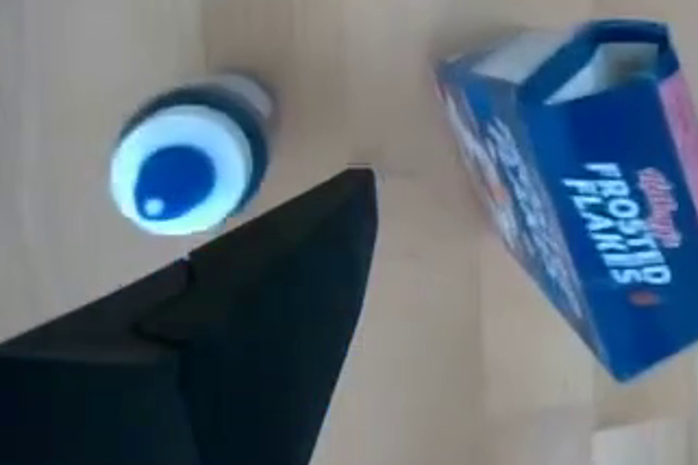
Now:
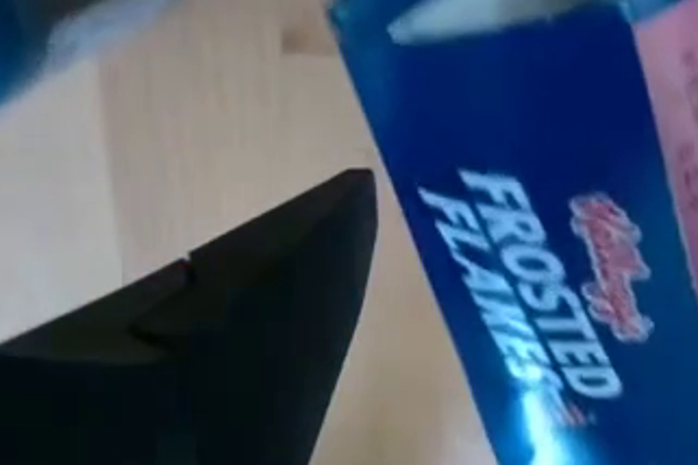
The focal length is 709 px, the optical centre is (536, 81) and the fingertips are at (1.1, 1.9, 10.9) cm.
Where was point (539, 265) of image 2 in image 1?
[627, 208]
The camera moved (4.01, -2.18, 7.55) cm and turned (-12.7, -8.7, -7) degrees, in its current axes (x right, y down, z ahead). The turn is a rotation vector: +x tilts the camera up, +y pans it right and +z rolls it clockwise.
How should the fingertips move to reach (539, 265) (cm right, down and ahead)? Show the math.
In image 1: (627, 208)
Lens distortion: small
Corrected for the turn = (627, 208) rotated by (12.7, 8.7, 7) degrees = (730, 68)
Shift in y = 68 − 265 = -197 px
Pixels from centre = 68 − 81 = -13 px
Depth = (focal length × move down − pixels from centre × move ahead) ÷ shift = (709 × (-2.18) − (-13) × 7.55) ÷ (-197) = (-1545.62 − (-98.15)) ÷ (-197) = -1447.47 ÷ (-197) = 7.3 cm
Right of the camera = (x − centre x) × depth ÷ focal length = (539 − 536) × 7.3 ÷ 709 = 0.0 cm
Down from the camera = (y − centre y) × depth ÷ focal length = (265 − 81) × 7.3 ÷ 709 = 1.9 cm
From the fingertips = (right, down, depth) − fingertips = (0.0, 1.9, 7.3) − (1.1, 1.9, 10.9) = (-1.1, 0.0, -3.6) cm
Between the fingers? maybe
